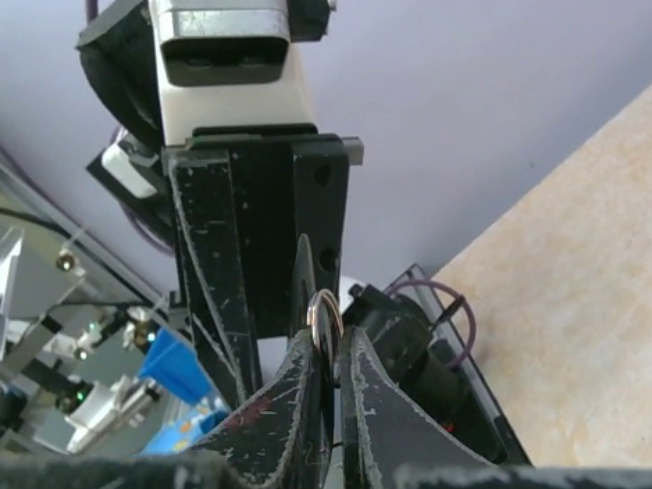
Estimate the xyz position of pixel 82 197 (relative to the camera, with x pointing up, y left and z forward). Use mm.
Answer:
(59, 309, 779)

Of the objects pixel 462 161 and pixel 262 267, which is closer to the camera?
pixel 262 267

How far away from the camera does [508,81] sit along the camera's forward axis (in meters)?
0.777

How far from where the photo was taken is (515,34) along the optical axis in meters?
0.758

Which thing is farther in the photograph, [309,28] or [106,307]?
[106,307]

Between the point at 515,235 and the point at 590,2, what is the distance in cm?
31.5

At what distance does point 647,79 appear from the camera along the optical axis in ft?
2.582

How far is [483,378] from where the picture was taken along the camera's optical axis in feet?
1.907

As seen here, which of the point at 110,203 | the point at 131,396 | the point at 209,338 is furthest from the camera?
the point at 131,396

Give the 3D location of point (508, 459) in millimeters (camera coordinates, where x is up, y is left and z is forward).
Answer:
(-177, -150, 483)

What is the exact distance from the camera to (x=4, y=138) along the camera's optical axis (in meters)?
0.750

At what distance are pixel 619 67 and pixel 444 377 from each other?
50.7 cm

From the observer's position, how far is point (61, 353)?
139.2 centimetres

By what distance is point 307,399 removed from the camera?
0.326 ft

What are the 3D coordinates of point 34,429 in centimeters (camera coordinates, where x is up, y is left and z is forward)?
(-81.9, 128.4, 267.2)

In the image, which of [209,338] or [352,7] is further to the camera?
[352,7]

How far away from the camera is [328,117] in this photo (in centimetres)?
77.9

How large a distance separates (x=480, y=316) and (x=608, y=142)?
27.2 centimetres

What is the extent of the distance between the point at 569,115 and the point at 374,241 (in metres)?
0.312

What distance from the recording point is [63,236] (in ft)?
2.607

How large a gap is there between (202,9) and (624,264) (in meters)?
0.481

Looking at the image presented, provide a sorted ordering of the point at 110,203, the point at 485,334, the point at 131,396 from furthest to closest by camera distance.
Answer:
the point at 131,396
the point at 110,203
the point at 485,334

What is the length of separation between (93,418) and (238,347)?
1295 millimetres
